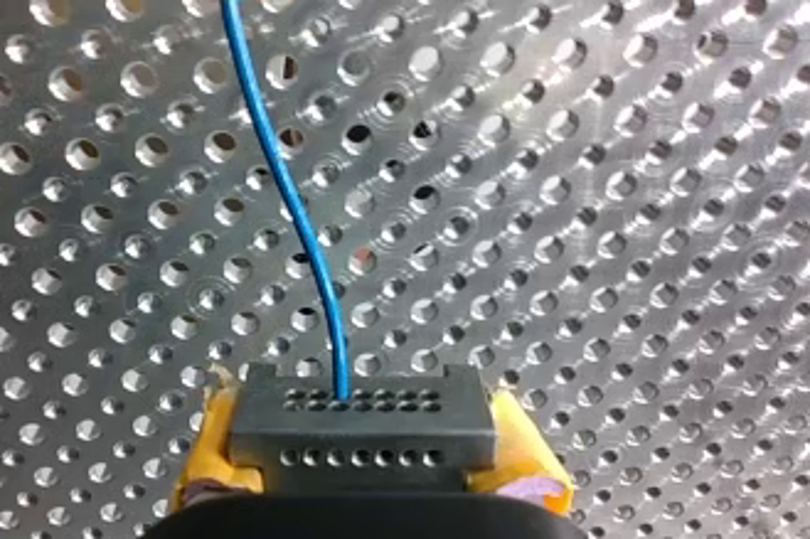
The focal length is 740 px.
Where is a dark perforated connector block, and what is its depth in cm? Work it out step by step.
Location: (395, 439)
Edges: (232, 428), (493, 428)
Span in the image = 493 - 232 = 261 px
Actual span ≈ 4.0 cm
Depth = focal length × actual span / span in the image = 740 × 4.0 / 261 = 11.3 cm
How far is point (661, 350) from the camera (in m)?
0.262
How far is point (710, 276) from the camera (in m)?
0.247
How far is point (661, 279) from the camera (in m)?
0.247
